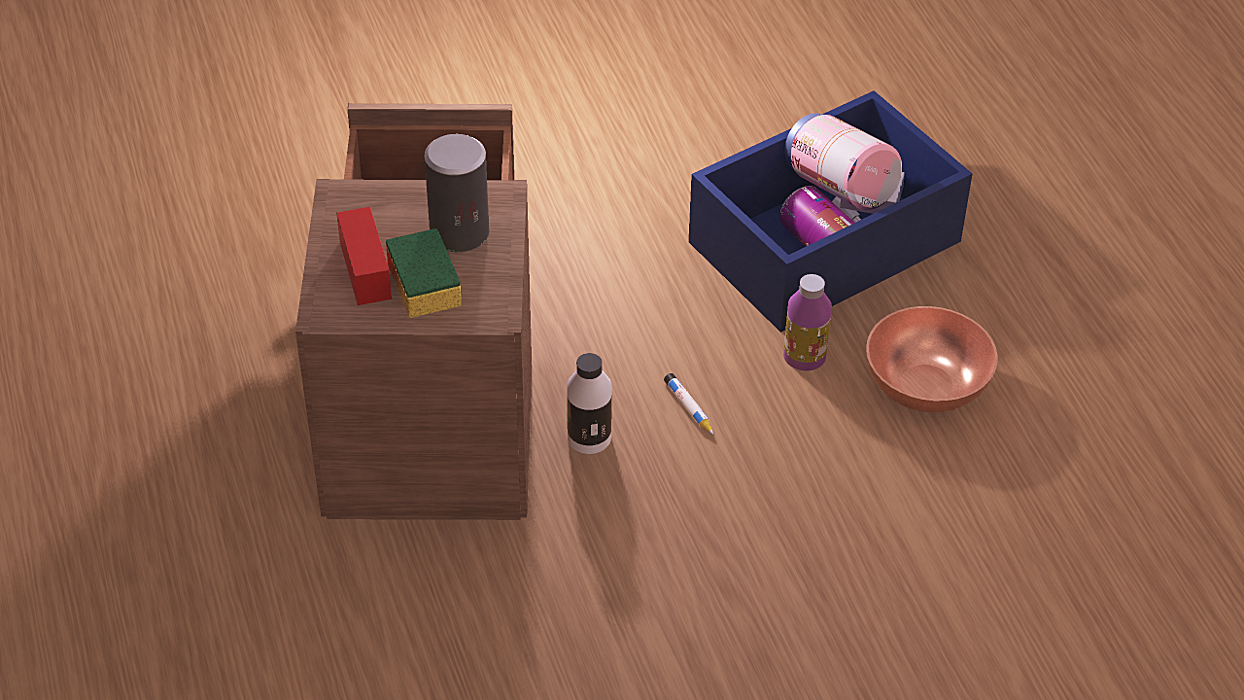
The distance between the lens and the block @ (363, 256) is 7.7 ft.
In camera coordinates, the bottle @ (589, 405) has a depth of 8.4 ft.
Measured from the camera, the point at (998, 110) is 10.1 ft away.
The distance between the lens and the point at (915, 388) is 8.9 ft.
The point at (461, 511) appears at a camera distance of 8.4 ft.
